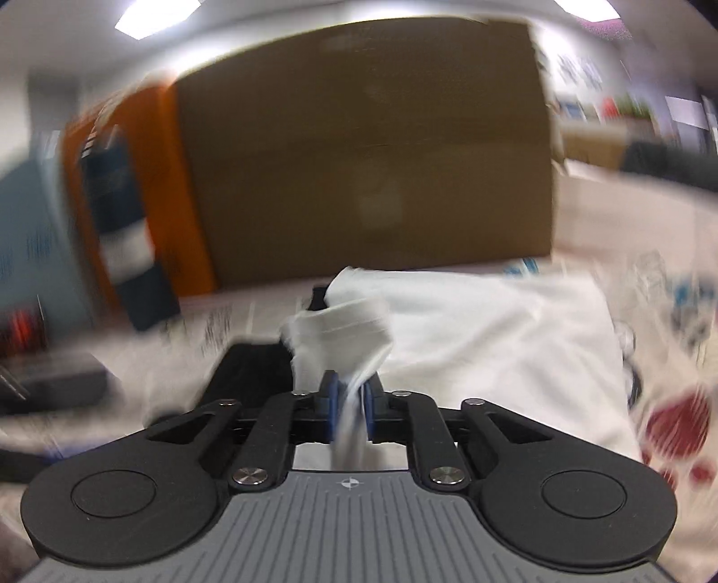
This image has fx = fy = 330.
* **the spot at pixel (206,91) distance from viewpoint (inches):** 11.6
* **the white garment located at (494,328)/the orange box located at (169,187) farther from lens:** orange box
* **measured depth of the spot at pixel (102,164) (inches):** 10.0
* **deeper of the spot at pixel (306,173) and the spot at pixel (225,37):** spot at pixel (225,37)
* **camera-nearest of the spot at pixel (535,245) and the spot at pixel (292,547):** spot at pixel (292,547)
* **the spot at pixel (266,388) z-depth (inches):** 8.0
